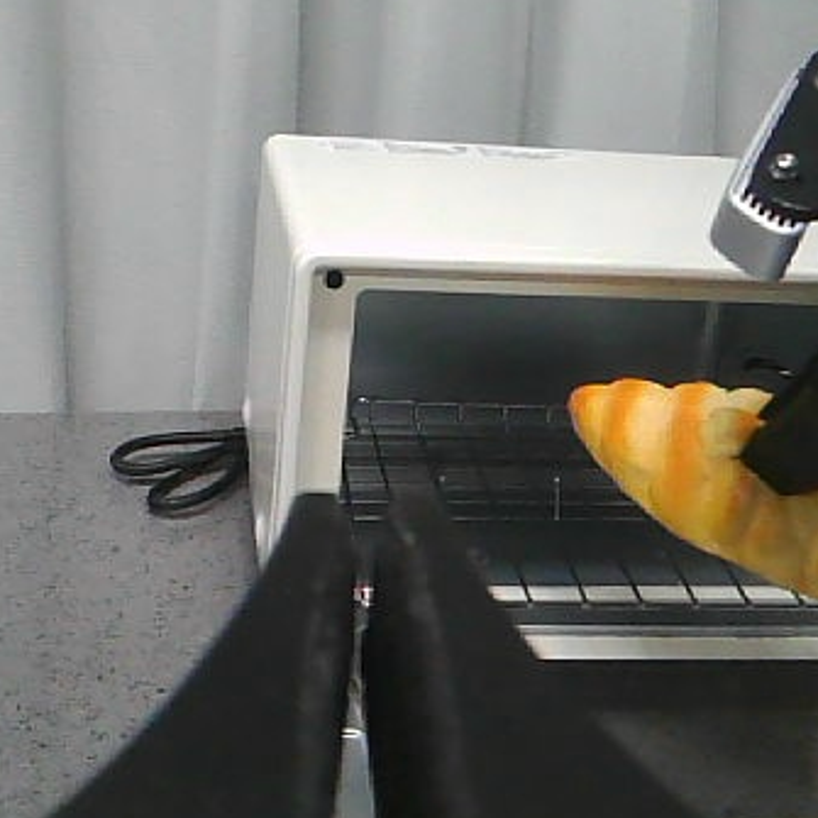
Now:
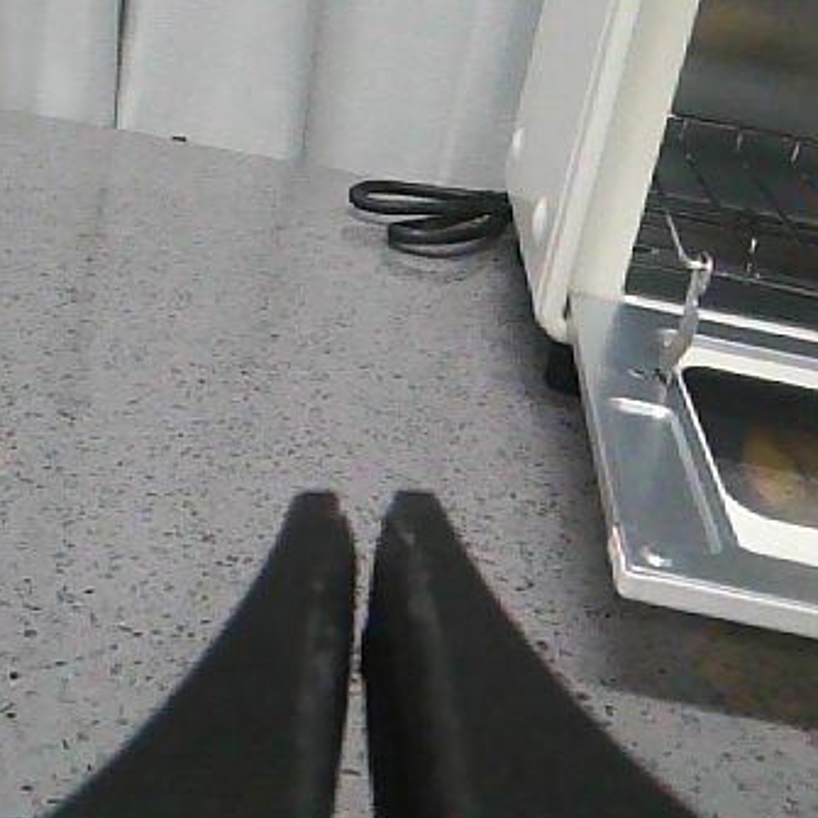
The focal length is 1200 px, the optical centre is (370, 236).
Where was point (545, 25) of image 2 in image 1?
[255, 307]
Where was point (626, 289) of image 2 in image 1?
hidden
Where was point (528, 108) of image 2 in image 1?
[251, 378]
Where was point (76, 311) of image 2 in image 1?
out of view
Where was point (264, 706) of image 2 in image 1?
on the gripper
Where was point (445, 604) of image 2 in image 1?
on the gripper
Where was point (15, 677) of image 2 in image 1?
out of view
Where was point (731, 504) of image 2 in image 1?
out of view
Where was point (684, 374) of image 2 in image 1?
hidden
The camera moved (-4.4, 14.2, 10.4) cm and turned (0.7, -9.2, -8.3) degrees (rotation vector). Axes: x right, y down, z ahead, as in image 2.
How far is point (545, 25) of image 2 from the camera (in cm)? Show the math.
In image 1: (255, 307)
Lens distortion: small
Corrected for the turn = (255, 307) rotated by (-0.7, 9.2, 8.3) degrees = (437, 318)
Parallax in y = 318 - 25 = 293 px
Pixels from centre = 318 - 236 = 82 px
Depth = (focal length * move down - pixels from centre * move ahead) / parallax = (1200 * 14.2 - 82 * 10.4) / 293 = (17040 - 852.8) / 293 = 16187.2 / 293 = 55.2 cm
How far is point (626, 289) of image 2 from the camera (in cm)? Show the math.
In image 1: hidden, so can't triangulate
Depth by eye: about 41.6 cm
